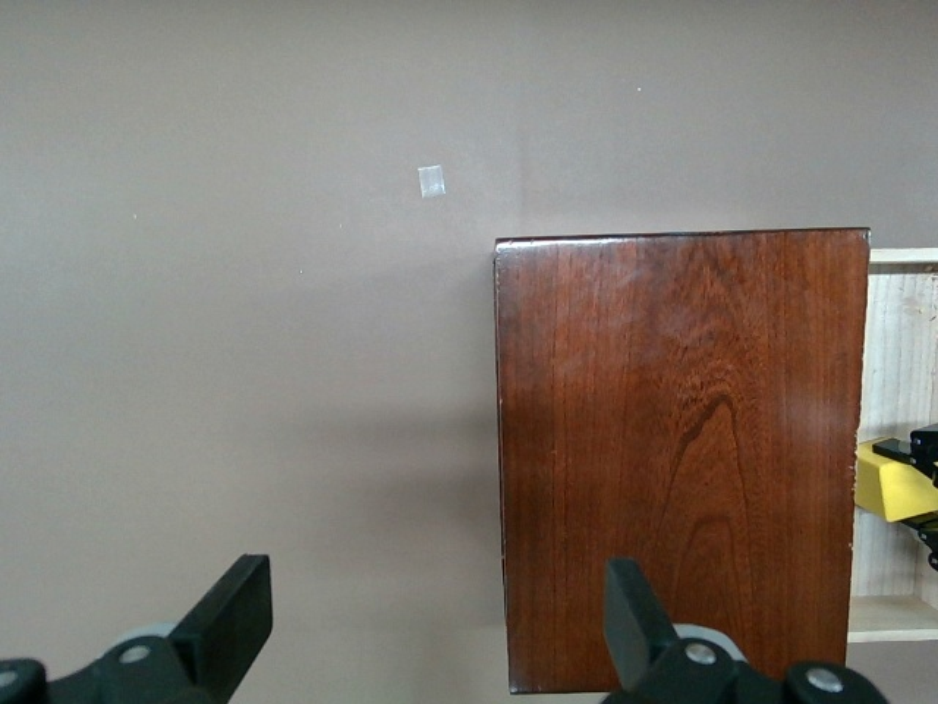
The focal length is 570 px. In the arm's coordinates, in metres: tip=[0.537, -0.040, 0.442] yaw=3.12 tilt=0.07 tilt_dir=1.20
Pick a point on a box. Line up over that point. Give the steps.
Box: pixel (682, 439)
Where the gripper would land: (475, 350)
Gap right in the image ≈ 0.152 m
Gap up in the image ≈ -0.036 m
Image right, in the arm's axes = (cos(yaw), sin(yaw)) = (cos(3.12), sin(3.12)) = (-1.000, 0.022)
Image up, in the arm's axes = (-sin(yaw), cos(yaw)) = (-0.022, -1.000)
Move = gap right × image right + gap up × image up = 0.152 × (-1.000, 0.022) + (-0.036) × (-0.022, -1.000) = (-0.151, 0.039) m
Target = tip + move = (0.537, -0.040) + (-0.151, 0.039) = (0.386, -0.001) m
Length of the move = √((-0.151)² + 0.039²) = 0.156 m
Already lined up (within 0.02 m)? 0.156 ≥ 0.02, so no
